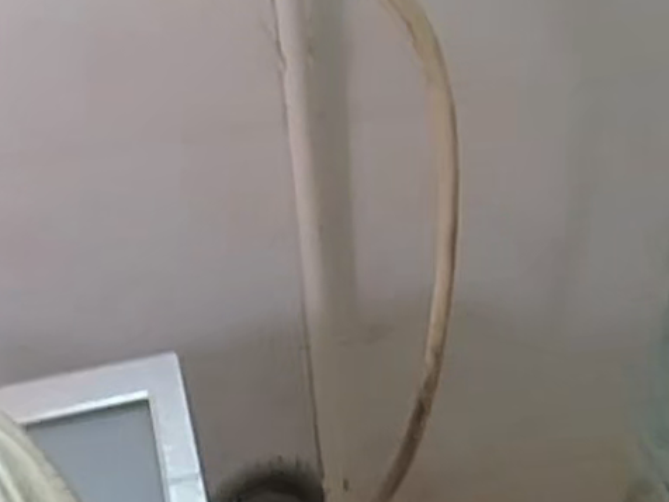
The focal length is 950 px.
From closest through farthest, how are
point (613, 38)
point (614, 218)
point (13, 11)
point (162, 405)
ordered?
point (162, 405)
point (13, 11)
point (613, 38)
point (614, 218)

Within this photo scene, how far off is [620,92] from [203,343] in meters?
0.554

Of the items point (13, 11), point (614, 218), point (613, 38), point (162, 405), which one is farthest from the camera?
point (614, 218)

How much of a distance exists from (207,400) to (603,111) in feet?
1.901

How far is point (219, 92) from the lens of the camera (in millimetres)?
932

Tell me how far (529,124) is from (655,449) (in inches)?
34.51

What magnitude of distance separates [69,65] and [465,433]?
70.8 centimetres

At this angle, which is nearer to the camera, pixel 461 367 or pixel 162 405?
pixel 162 405

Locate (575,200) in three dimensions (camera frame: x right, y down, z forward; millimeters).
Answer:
(283, -59, 1114)

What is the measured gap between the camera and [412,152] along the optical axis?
99.9cm

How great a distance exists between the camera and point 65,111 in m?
0.922

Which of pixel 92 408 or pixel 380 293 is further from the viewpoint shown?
pixel 380 293

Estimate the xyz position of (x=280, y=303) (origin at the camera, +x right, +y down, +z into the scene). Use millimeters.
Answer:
(-62, 60, 1099)

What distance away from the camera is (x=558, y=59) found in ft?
3.356

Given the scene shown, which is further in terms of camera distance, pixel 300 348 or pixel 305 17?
pixel 300 348

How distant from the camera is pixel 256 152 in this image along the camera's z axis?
972mm

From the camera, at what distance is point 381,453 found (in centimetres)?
124.1

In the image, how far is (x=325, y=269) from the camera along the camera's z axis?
103.8cm

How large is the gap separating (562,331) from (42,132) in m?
0.665

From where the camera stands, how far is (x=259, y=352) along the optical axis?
1.151 m

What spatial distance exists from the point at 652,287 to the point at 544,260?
0.143 metres

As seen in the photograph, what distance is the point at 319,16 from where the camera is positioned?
2.850 feet

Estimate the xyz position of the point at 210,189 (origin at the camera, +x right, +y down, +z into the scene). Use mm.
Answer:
(-130, -64, 999)
